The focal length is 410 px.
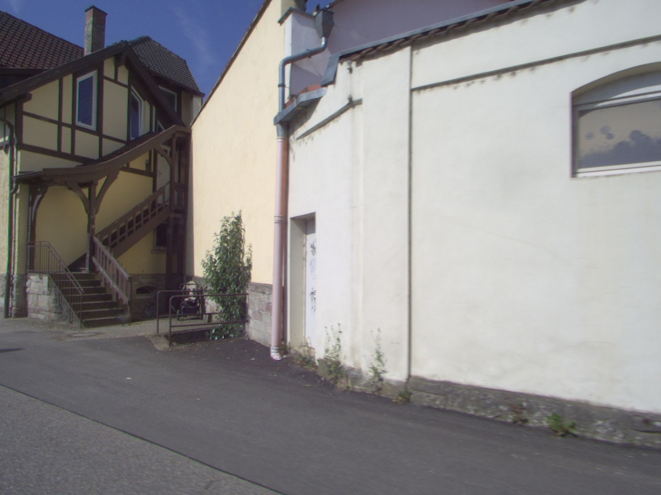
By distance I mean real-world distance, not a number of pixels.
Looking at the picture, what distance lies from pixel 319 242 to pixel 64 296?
794 centimetres

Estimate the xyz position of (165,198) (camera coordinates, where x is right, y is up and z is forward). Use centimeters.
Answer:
(-558, 160, 1391)

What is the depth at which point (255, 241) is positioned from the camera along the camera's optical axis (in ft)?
26.9

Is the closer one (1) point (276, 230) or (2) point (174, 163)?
(1) point (276, 230)

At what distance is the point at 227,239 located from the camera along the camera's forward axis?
363 inches

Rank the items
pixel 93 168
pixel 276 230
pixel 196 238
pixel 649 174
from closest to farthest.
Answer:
pixel 649 174
pixel 276 230
pixel 93 168
pixel 196 238

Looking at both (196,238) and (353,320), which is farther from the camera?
(196,238)

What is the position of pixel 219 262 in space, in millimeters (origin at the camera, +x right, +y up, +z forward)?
(-2659, -343, 9842)

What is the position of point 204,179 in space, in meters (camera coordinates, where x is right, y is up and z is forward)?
(-3.87, 2.00, 12.65)

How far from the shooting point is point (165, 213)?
13.9 meters

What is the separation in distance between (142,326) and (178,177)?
23.8 feet

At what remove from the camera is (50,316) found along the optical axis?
10.6 meters

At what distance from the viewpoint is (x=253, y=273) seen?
8243mm

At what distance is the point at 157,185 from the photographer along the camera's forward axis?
14815 millimetres

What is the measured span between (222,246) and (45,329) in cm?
448

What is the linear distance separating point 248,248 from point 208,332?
2.16 meters

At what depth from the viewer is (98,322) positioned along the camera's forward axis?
1000 centimetres

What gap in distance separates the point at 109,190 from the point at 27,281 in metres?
3.61

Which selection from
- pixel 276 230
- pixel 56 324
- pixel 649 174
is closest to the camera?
pixel 649 174

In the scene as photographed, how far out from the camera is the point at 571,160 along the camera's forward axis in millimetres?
3839

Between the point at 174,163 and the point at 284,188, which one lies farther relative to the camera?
the point at 174,163

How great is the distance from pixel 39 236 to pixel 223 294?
24.1 ft

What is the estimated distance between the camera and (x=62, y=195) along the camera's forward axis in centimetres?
1221
